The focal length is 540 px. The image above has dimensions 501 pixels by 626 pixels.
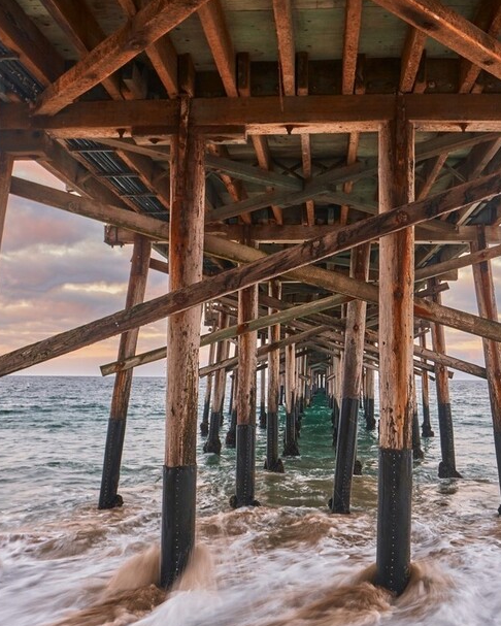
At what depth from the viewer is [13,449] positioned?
58.8ft

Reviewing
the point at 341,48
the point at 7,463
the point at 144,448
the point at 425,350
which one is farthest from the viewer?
the point at 144,448

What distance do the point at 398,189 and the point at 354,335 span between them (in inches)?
145

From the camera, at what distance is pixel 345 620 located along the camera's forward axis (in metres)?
3.51

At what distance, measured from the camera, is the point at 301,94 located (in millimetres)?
4554

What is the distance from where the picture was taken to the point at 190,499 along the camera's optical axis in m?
4.45

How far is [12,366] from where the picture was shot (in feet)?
13.9

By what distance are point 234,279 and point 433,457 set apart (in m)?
12.2

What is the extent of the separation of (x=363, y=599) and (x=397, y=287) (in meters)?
2.24

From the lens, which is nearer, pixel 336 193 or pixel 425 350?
pixel 336 193

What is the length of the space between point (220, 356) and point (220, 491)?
685 centimetres

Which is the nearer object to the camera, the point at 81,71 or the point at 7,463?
the point at 81,71

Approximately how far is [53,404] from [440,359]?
39.4m

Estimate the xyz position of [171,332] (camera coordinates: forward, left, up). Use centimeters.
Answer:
(445, 62, -15)

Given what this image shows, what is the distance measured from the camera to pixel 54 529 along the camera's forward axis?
21.8ft

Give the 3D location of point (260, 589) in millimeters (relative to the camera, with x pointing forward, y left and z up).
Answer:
(4244, -89, -2108)

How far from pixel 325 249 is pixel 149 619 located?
2.70 meters

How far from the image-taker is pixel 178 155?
15.4 ft

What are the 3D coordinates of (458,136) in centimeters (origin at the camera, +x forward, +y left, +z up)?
(525, -210, 178)

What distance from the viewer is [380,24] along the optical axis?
4238mm

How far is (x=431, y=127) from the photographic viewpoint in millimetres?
4519

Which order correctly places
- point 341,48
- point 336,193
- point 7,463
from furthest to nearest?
point 7,463 > point 336,193 > point 341,48

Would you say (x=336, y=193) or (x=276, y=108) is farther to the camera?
(x=336, y=193)
